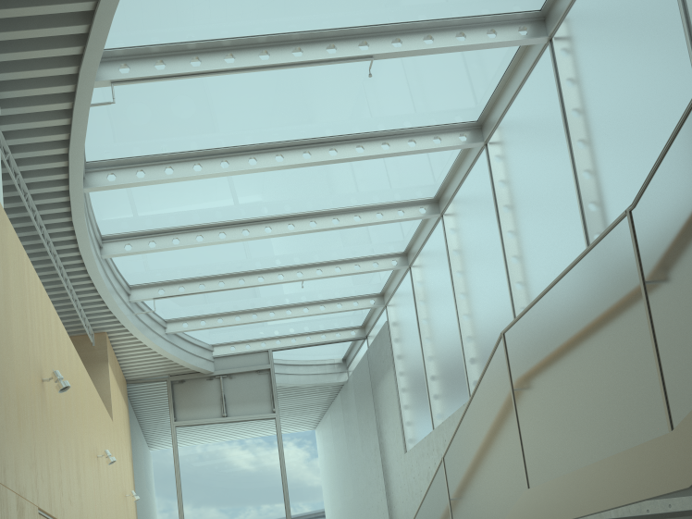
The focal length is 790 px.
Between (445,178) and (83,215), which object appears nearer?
(83,215)

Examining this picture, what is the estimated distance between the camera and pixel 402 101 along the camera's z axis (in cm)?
893

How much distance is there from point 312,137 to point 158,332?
5.29 m

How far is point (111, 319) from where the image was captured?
11.5 m

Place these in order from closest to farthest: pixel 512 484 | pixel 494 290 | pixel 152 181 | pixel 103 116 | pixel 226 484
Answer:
pixel 512 484, pixel 103 116, pixel 152 181, pixel 494 290, pixel 226 484

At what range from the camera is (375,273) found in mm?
13325

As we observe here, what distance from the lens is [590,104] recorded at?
735cm

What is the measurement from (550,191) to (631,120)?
1.40 m

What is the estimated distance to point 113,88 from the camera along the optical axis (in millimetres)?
7183

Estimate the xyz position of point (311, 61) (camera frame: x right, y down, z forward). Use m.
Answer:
(-0.32, -1.65, 7.59)

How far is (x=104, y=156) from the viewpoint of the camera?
28.2ft

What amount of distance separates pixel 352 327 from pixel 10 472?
11277 mm

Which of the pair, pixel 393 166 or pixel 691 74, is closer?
pixel 691 74

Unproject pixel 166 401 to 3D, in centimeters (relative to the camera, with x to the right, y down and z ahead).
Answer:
(-337, 259, 1459)

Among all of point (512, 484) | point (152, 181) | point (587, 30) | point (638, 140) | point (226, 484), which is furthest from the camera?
point (226, 484)

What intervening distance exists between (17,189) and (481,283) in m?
5.24

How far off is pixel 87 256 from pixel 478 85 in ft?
15.3

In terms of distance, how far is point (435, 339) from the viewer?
11535mm

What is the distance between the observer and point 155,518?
13.6 meters

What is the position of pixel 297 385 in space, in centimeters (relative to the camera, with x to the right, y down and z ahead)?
(-93, 237, 1514)

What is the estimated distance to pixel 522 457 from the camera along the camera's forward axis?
15.5 feet

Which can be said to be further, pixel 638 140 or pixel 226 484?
pixel 226 484

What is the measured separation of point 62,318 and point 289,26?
5762mm
